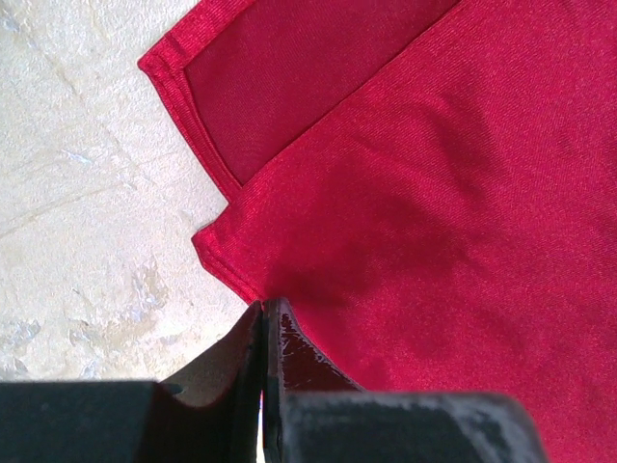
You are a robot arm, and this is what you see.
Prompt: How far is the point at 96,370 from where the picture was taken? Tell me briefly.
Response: The scene depth at the point at 96,370 is 0.198 meters.

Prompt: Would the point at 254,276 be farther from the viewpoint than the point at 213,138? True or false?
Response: True

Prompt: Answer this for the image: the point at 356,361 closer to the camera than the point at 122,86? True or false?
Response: False

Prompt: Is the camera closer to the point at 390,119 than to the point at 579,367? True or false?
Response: True

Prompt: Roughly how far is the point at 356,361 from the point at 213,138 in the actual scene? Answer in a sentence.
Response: The distance separating the point at 356,361 and the point at 213,138 is roughly 0.096 meters.

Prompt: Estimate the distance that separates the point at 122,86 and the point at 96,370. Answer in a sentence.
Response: Between the point at 122,86 and the point at 96,370, the distance is 0.141 meters.

